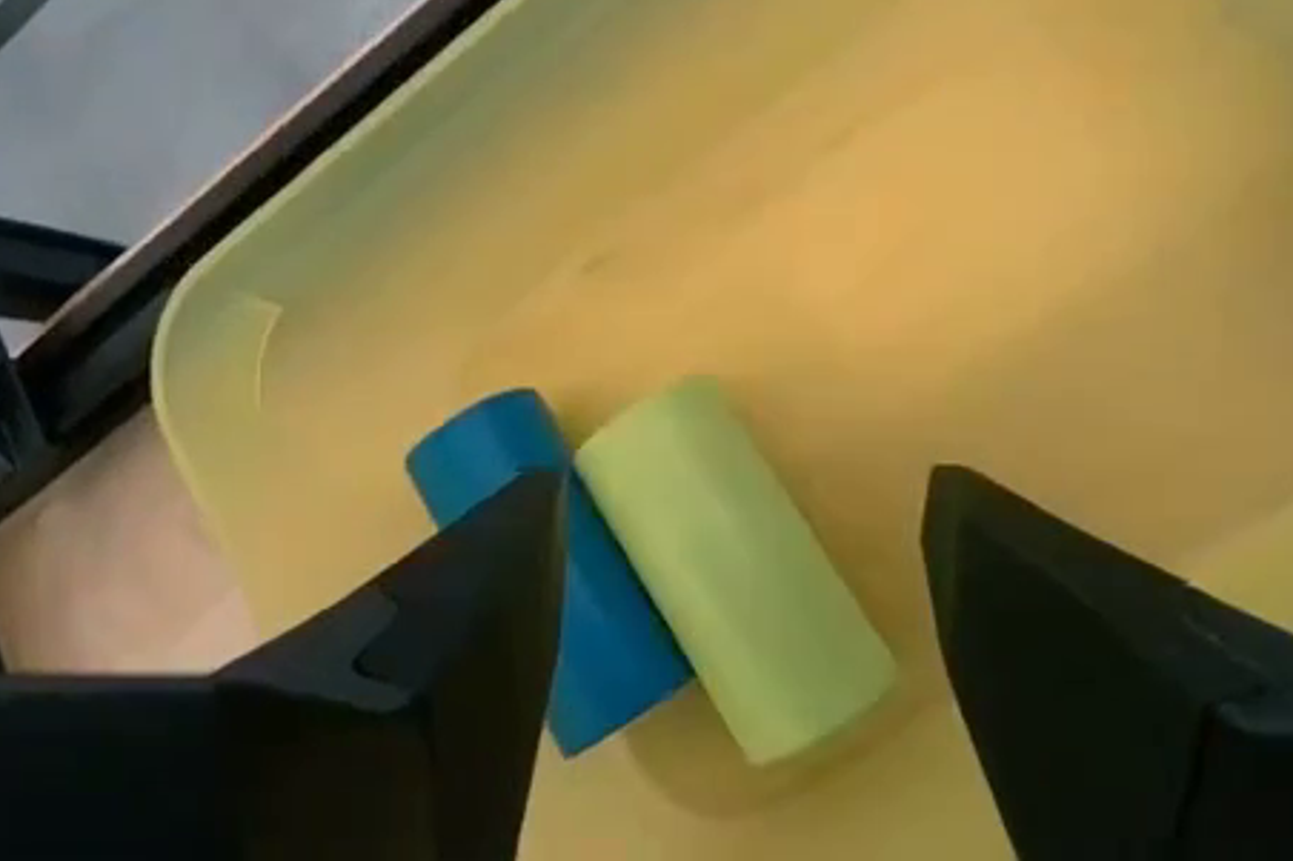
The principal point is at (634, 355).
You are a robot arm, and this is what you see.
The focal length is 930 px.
Where would the light green cylinder be in the camera's coordinate system (x right, y down, z forward)? Give x, y, z in meters.
Answer: (0.023, 0.045, 0.144)
